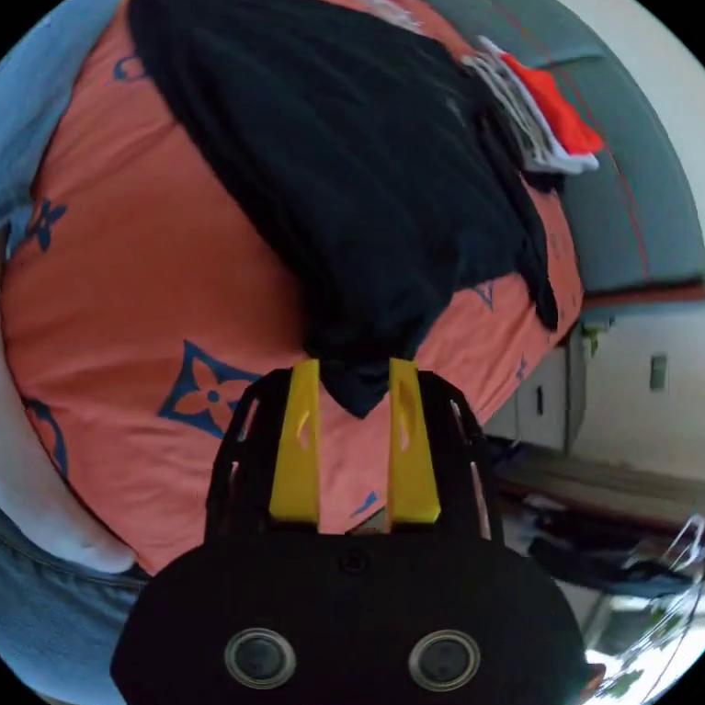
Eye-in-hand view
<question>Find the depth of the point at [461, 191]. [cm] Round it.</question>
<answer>Relative to the camera, the point at [461, 191] sits at a depth of 25 centimeters.</answer>
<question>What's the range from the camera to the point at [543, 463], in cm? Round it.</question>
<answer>The range from the camera to the point at [543, 463] is 113 centimeters.</answer>
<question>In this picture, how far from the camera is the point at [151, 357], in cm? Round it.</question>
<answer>The depth of the point at [151, 357] is 13 centimeters.</answer>
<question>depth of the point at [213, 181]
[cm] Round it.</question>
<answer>The point at [213, 181] sits 15 centimeters from the camera.</answer>
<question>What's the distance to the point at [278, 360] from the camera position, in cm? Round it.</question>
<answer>The depth at the point at [278, 360] is 17 centimeters.</answer>
